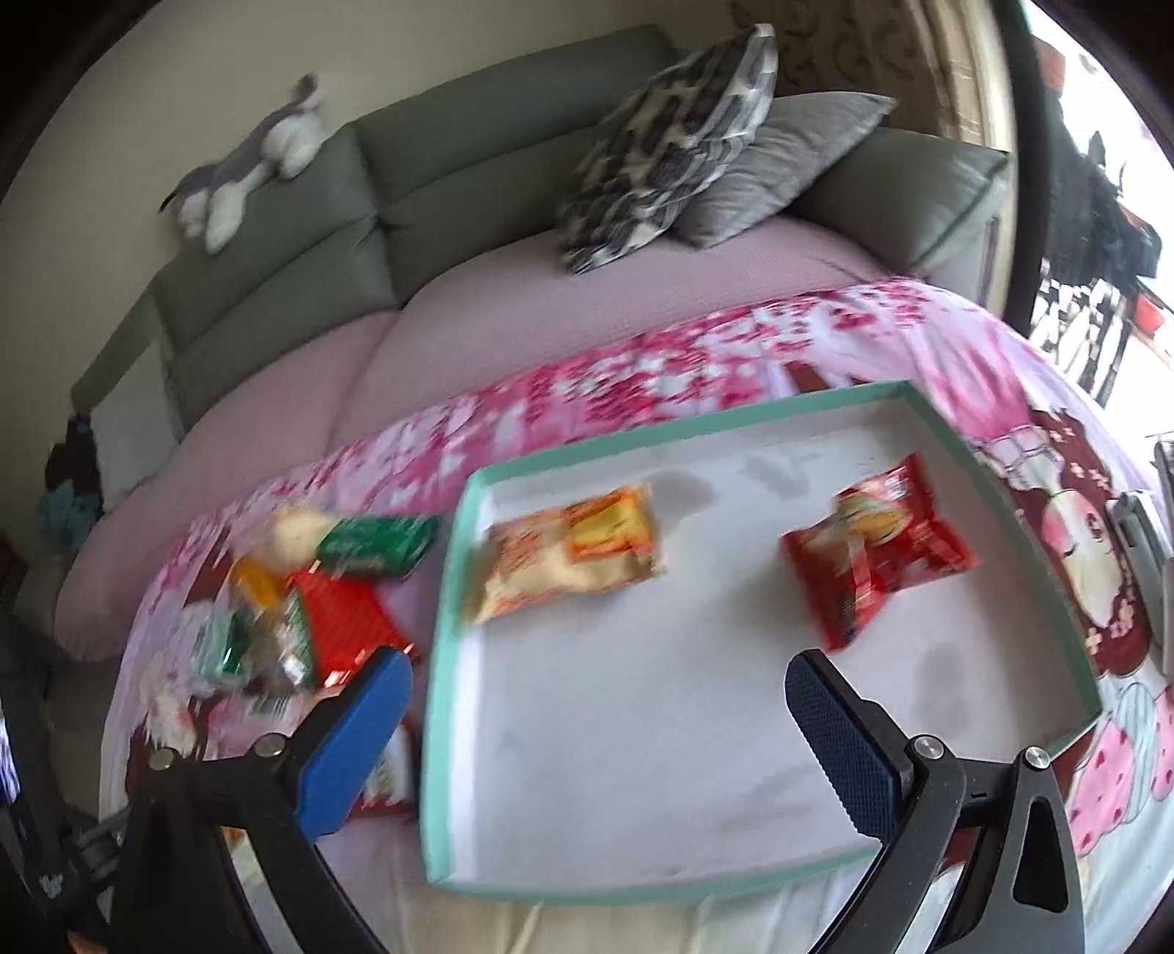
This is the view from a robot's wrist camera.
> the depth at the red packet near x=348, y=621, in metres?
Its depth is about 0.234 metres.
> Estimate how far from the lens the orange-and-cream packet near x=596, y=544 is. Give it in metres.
Maybe 0.202 metres.
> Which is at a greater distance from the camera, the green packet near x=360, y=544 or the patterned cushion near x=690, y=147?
The patterned cushion is deeper.
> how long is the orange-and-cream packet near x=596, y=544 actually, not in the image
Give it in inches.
Around 3.2 inches long.
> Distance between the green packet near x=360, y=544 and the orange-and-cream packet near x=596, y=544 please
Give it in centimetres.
My estimate is 15.7 centimetres.
